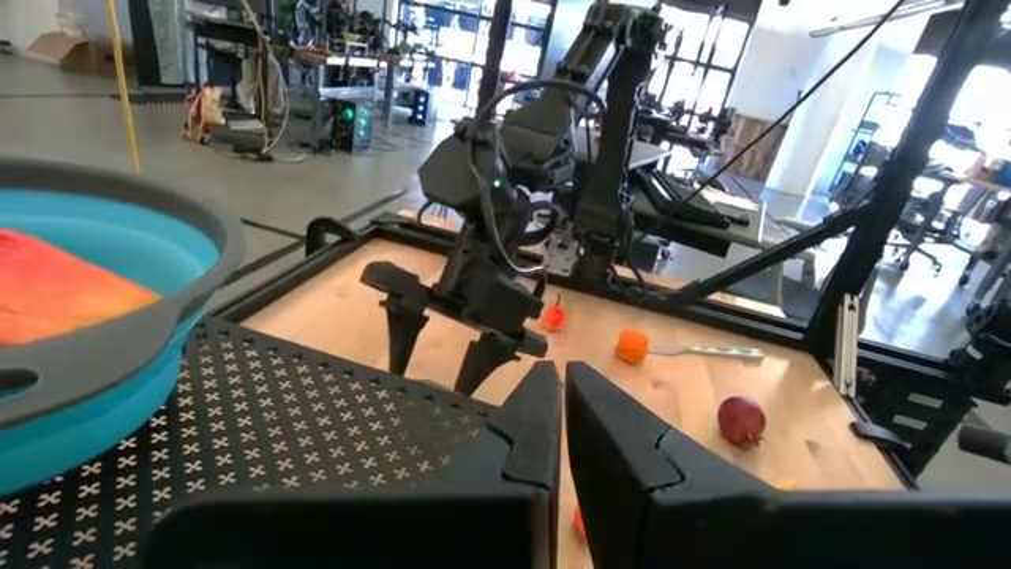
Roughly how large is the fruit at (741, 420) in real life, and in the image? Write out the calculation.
True size ≈ 5.2 cm
Edge pixels: (741, 397), (741, 448)
Apparent size = 448 - 397 = 51 px
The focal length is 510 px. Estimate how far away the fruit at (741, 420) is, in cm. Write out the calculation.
Distance = focal length × true size / apparent size = 510 × 5.2 / 51 = 52.0 cm
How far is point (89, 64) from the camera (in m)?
5.389
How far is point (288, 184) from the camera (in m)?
3.752
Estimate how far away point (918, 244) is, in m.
4.454
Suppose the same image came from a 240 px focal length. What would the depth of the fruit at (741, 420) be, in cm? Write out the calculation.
Distance = focal length × true size / apparent size = 240 × 5.2 / 51 = 24.5 cm
